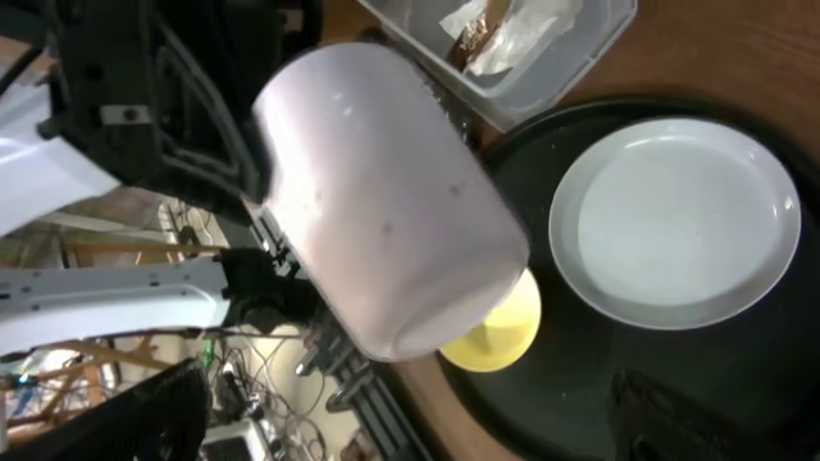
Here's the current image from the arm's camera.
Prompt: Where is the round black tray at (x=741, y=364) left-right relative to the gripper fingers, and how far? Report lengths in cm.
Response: right 26.4

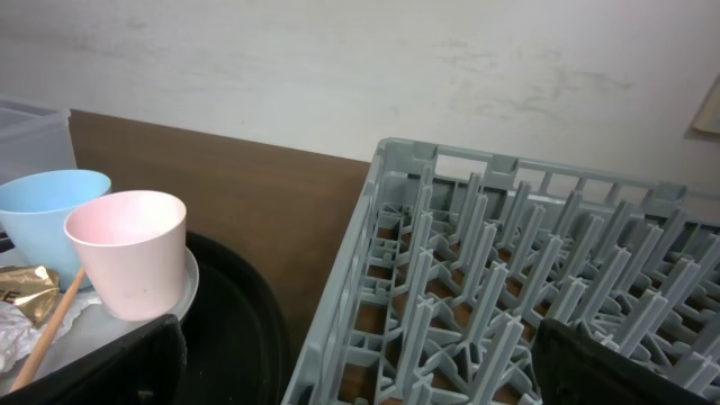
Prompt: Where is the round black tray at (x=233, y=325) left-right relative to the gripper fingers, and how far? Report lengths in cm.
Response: left 10.3

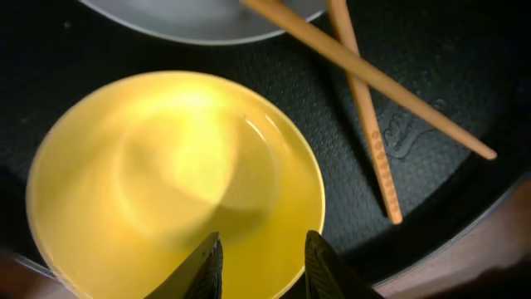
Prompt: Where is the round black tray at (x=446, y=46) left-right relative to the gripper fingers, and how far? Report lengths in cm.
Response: right 10.5

